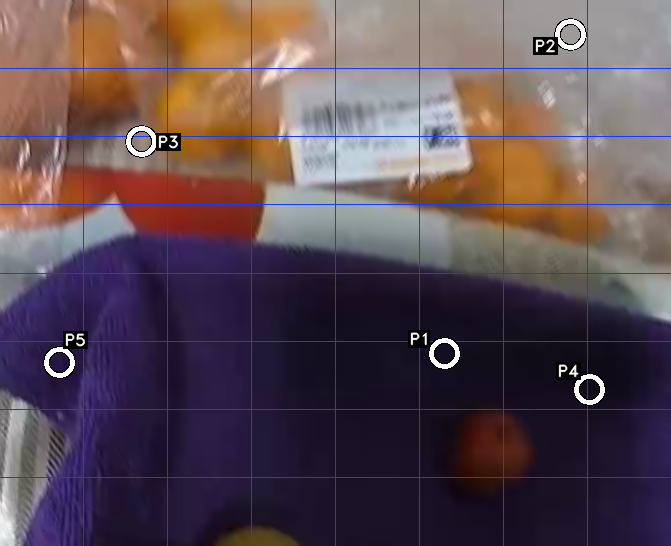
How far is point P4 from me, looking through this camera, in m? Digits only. 0.178
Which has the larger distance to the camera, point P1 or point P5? point P1
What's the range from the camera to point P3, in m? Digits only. 0.190
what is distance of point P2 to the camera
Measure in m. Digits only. 0.206
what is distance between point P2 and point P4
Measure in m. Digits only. 0.128
